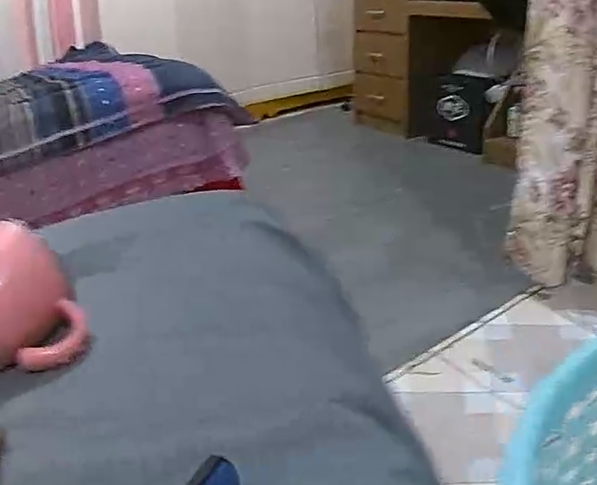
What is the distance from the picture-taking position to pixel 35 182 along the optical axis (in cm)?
110.6

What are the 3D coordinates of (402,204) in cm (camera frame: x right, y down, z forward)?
(32.6, -12.1, 166.8)

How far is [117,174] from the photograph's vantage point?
1205mm

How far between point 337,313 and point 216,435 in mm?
137

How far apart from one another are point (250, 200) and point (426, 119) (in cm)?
195.0

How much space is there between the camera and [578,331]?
99.0cm

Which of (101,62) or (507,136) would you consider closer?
(101,62)

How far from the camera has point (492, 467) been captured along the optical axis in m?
0.74

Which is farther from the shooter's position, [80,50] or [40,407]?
[80,50]

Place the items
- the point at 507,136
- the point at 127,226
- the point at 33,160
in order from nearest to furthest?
the point at 127,226 < the point at 33,160 < the point at 507,136

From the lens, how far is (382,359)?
3.323 feet

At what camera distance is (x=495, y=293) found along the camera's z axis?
1.17m

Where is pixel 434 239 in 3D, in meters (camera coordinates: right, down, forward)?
(0.368, -0.010, 1.429)

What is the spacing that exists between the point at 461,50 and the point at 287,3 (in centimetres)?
105.8

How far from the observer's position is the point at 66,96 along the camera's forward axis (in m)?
1.17

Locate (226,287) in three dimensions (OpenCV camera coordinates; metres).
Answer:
(-0.048, 0.028, 0.348)

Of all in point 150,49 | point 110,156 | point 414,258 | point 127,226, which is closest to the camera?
point 127,226

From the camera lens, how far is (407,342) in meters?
1.05

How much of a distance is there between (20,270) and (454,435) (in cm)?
73.2

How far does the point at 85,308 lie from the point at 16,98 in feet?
3.68

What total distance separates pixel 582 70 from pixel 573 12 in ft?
0.39

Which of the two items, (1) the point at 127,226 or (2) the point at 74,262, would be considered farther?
(1) the point at 127,226

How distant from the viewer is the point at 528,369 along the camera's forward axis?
92.1 centimetres
